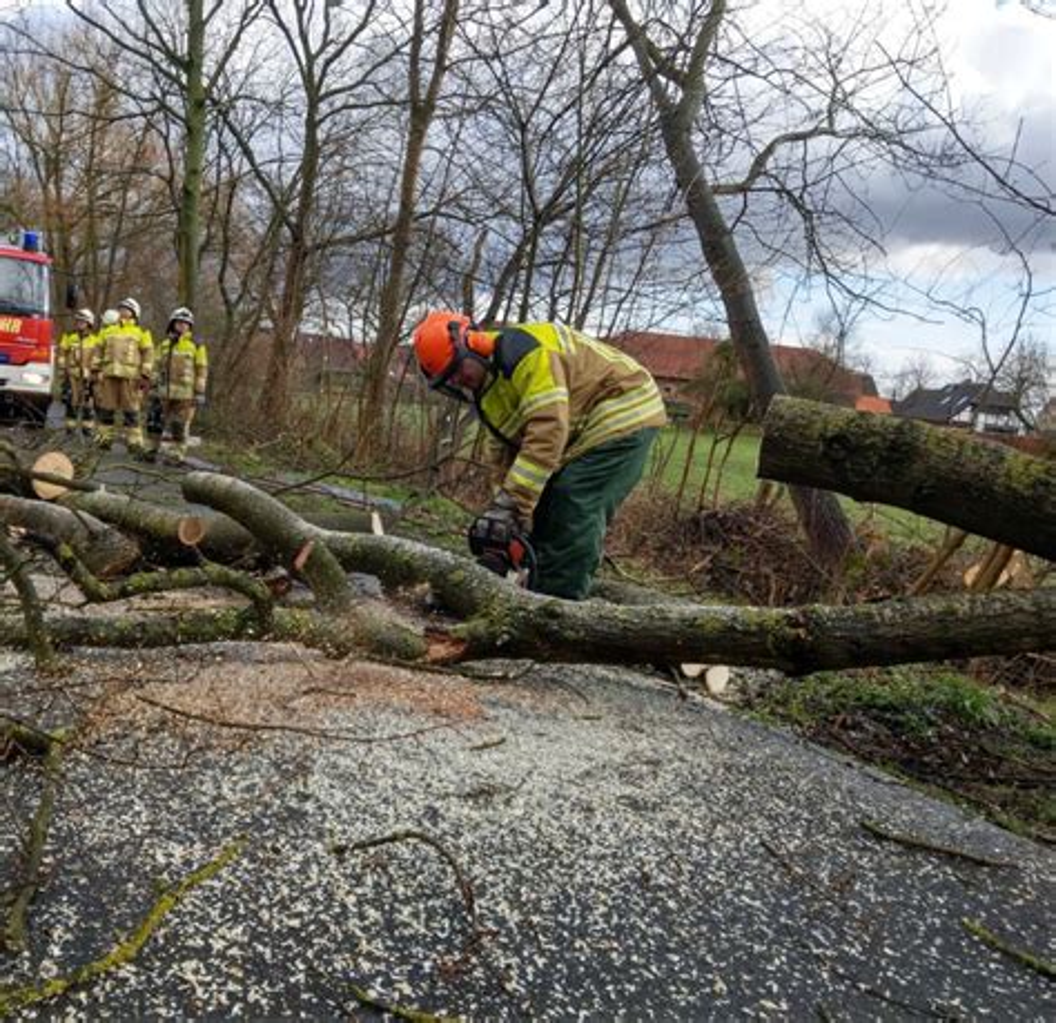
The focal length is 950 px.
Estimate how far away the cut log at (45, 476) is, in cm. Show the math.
Opposite edges: (52, 450), (52, 500)
Real size ≈ 25.7 cm
Size in the image = 500 - 450 = 50 px
Distance = focal length × real size / size in the image = 950 × 25.7 / 50 = 488.3 cm
